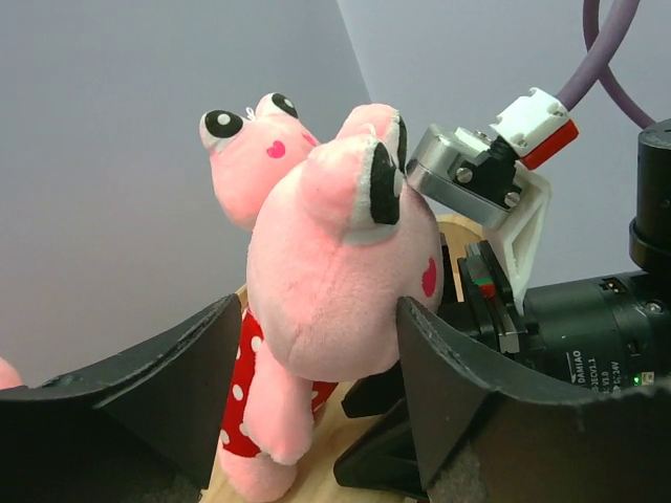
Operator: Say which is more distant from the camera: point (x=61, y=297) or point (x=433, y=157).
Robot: point (x=61, y=297)
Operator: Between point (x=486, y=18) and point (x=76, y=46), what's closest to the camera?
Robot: point (x=76, y=46)
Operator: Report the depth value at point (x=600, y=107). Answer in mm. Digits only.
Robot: 613
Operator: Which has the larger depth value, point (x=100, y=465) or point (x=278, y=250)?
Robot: point (x=278, y=250)
